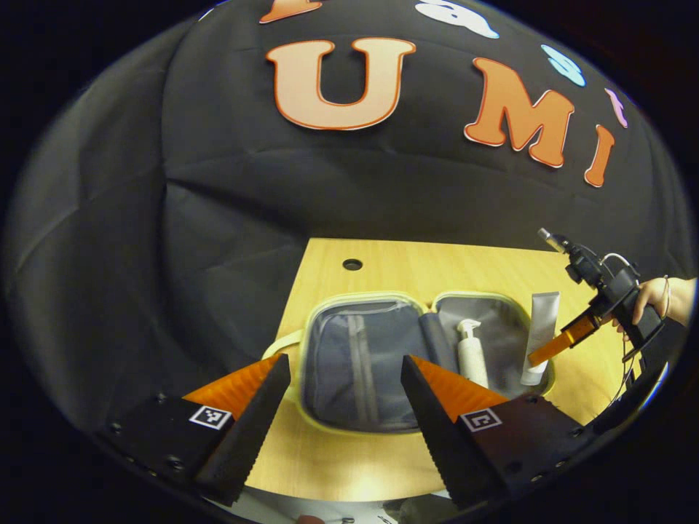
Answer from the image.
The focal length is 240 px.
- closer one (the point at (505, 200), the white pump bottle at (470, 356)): white pump bottle at (470, 356)
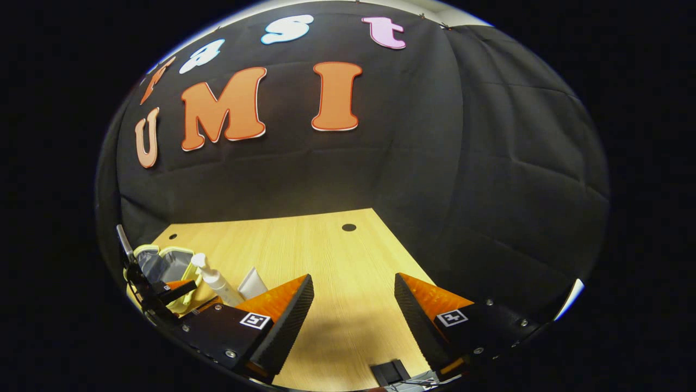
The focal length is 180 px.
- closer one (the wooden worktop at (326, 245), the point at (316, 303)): point at (316, 303)
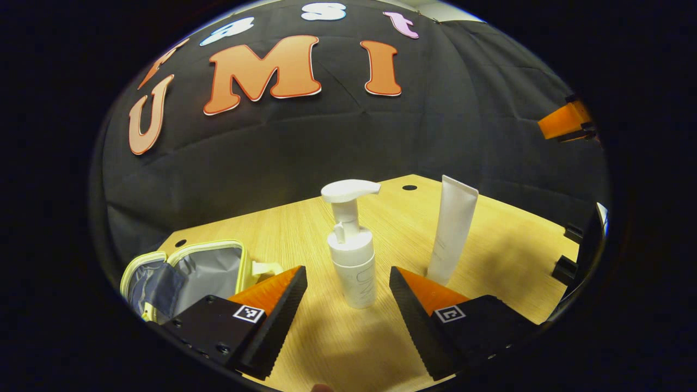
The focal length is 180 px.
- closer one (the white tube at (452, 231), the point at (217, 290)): white tube at (452, 231)
